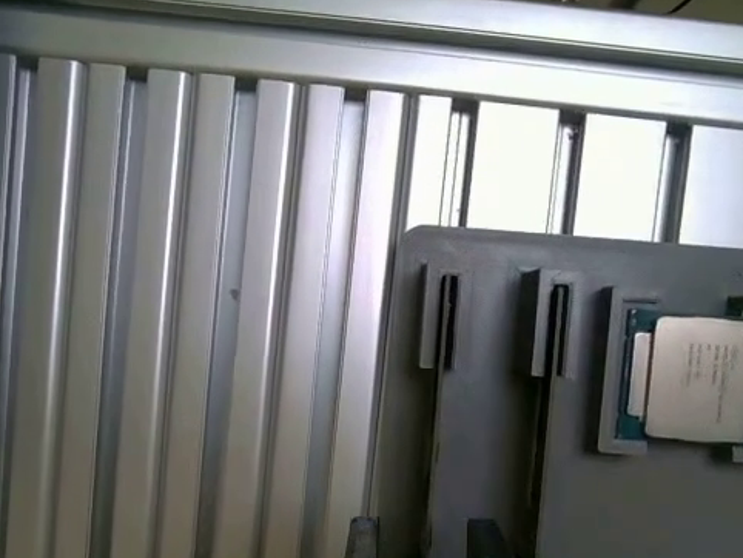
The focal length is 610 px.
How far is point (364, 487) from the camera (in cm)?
22.6
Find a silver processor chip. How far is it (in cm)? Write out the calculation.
Pixel: (706, 359)
Edges: (699, 442), (709, 317)
Span in the image = sqrt((709 - 699)^2 + (442 - 317)^2) = 125 px
Actual span ≈ 4.2 cm
Depth = focal length * actual span / span in the image = 610 * 4.2 / 125 = 20.5 cm
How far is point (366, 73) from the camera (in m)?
0.220
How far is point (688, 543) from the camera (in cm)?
22.1
